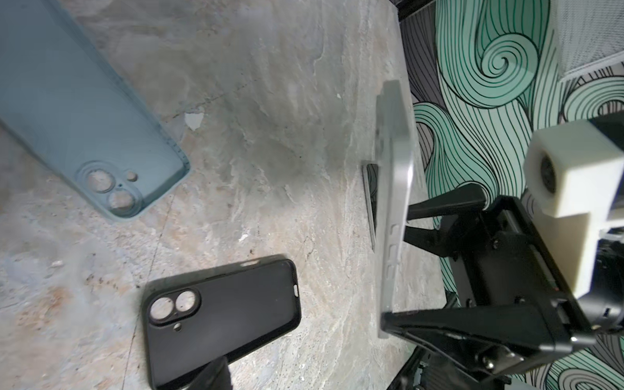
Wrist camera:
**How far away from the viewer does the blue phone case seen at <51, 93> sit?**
192 millimeters

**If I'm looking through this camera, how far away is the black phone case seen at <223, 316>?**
242 millimeters

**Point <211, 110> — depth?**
273 millimeters

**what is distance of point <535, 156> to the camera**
120 millimeters

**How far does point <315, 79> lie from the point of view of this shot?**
399 millimeters

